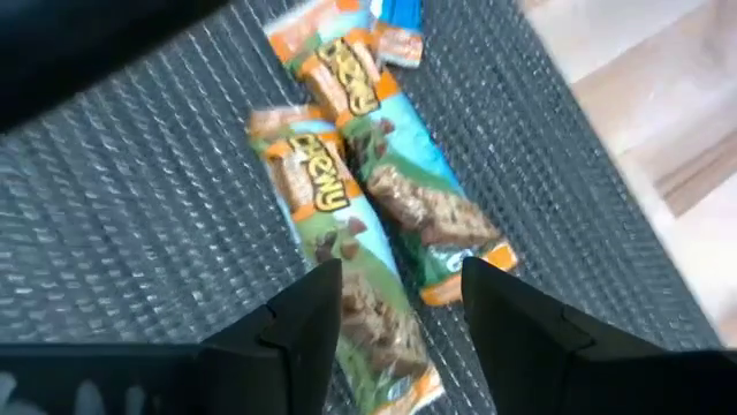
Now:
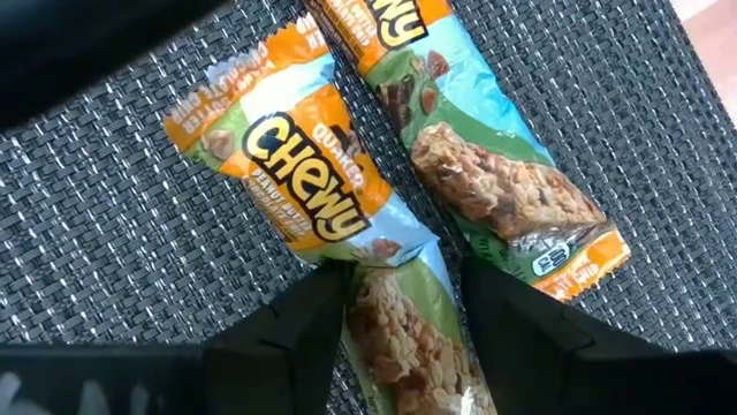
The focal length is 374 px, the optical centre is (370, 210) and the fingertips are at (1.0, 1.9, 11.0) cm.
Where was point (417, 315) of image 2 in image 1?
[382, 299]
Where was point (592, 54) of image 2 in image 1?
[506, 110]
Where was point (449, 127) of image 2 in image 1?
[394, 166]
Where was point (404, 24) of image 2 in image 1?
[365, 100]
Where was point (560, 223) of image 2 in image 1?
[465, 235]
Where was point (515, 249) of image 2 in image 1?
[434, 252]
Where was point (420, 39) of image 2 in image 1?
[375, 111]
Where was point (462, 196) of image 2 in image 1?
[400, 213]
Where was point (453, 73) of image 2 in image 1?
[398, 131]
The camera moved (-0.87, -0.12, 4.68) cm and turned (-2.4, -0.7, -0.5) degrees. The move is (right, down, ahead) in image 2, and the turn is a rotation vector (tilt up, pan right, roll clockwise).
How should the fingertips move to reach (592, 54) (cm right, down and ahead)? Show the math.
Same point in image 1: (506, 110)
Lens distortion: small
Corrected for the turn = (506, 110) rotated by (2.4, 0.7, 0.5) degrees = (514, 94)
Disparity in x = 514 - 592 = -78 px
Pixels from centre = 514 - 370 = 144 px
Depth = (focal length · move right - pixels from centre · move ahead) / disparity = (374 · (-0.87) - 144 · 4.68) / (-78) = (-325.38 - 673.92) / (-78) = -999.3 / (-78) = 12.8 cm
Right of the camera = (x - centre x) · depth / focal length = (592 - 370) · 12.8 / 374 = 7.6 cm
Down from the camera = (y - centre y) · depth / focal length = (54 - 210) · 12.8 / 374 = -5.3 cm
Offset = (right, down, depth) - fingertips = (7.6, -5.3, 12.8) - (1.0, 1.9, 11.0) = (6.6, -7.2, 1.8) cm
Between the fingers? no
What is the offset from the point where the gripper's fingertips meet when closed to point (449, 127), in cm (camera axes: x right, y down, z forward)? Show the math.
Same point in image 1: (394, 166)
Lens distortion: small
Corrected for the turn = (394, 166) rotated by (2.4, 0.7, 0.5) degrees = (399, 150)
Disparity in x = 399 - 449 = -50 px
Pixels from centre = 399 - 370 = 29 px
Depth = (focal length · move right - pixels from centre · move ahead) / disparity = (374 · (-0.87) - 29 · 4.68) / (-50) = (-325.38 - 135.72) / (-50) = -461.1 / (-50) = 9.2 cm
Right of the camera = (x - centre x) · depth / focal length = (449 - 370) · 9.2 / 374 = 1.9 cm
Down from the camera = (y - centre y) · depth / focal length = (127 - 210) · 9.2 / 374 = -2.0 cm
Offset = (right, down, depth) - fingertips = (1.9, -2.0, 9.2) - (1.0, 1.9, 11.0) = (0.9, -3.9, -1.8) cm
Between the fingers? no
